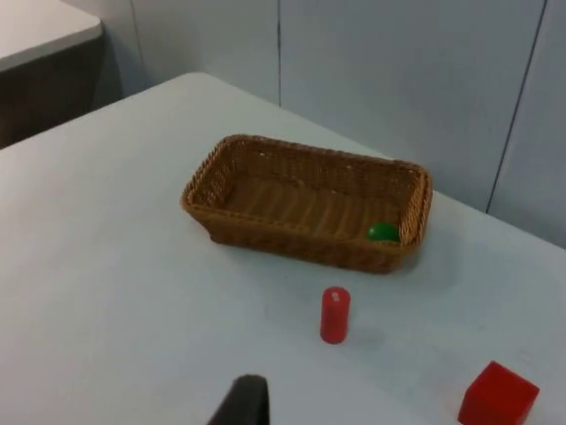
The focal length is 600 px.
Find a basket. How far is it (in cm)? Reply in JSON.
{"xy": [292, 200], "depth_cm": 83.4}
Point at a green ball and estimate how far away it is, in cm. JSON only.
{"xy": [382, 231], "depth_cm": 71.6}
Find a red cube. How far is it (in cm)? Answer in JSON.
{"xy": [499, 399], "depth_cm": 53.7}
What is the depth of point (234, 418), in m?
0.095
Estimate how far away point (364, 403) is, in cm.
59.2
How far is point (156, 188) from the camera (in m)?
0.865
